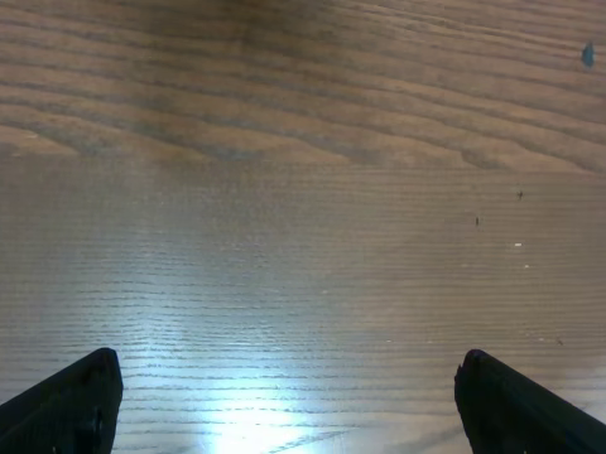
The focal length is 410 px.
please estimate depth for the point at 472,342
The point at 472,342 sits about 29.8 centimeters away.
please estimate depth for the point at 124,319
The point at 124,319 sits about 24.1 centimeters away.
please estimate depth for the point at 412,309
The point at 412,309 sits about 28.4 centimeters away.
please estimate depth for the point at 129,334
The point at 129,334 sits about 24.3 centimeters away.
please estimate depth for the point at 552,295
The point at 552,295 sits about 30.9 centimeters away.
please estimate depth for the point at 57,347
The point at 57,347 sits about 23.4 centimeters away.
